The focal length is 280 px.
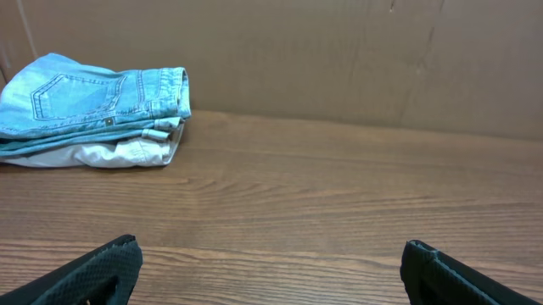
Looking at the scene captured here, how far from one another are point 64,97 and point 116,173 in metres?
0.18

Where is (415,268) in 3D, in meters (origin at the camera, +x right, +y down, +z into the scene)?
(0.046, 0.037, 0.087)

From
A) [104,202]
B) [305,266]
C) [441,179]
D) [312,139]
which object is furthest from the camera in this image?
[312,139]

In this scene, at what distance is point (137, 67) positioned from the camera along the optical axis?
58.8cm

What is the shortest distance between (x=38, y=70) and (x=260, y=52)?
15.43 inches

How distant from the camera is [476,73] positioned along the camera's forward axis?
0.60 metres

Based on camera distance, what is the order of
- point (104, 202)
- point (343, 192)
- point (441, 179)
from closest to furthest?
point (104, 202) < point (343, 192) < point (441, 179)

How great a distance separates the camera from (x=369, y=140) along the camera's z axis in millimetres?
571

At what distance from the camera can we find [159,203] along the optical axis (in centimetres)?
34.3

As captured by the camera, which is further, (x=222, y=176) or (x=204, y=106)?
(x=204, y=106)

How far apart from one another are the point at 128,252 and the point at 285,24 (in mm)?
545

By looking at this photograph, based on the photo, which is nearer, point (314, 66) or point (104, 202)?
point (104, 202)

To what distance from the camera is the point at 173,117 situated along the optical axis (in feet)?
1.32

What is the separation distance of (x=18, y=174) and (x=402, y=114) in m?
0.71

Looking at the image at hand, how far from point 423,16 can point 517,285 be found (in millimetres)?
485

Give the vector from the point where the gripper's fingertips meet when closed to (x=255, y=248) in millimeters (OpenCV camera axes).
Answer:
(-17, 70, 204)

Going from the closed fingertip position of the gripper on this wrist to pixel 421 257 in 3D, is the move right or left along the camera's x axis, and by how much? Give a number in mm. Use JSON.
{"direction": "right", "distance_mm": 47}

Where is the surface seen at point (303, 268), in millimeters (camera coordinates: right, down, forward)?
(32, 120, 285)

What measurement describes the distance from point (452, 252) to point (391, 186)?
128 millimetres

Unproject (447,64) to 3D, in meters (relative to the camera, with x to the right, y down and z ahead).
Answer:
(0.377, -0.191, 0.588)

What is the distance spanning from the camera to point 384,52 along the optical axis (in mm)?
574

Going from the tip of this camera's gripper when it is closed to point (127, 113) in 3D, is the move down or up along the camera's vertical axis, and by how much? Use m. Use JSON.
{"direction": "up", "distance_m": 0.091}

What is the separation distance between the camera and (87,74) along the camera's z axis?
492 mm

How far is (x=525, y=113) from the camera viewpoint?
2.113ft

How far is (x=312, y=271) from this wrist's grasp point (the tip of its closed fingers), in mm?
212

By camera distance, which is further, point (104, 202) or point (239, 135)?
point (239, 135)

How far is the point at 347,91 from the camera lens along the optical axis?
2.013 ft
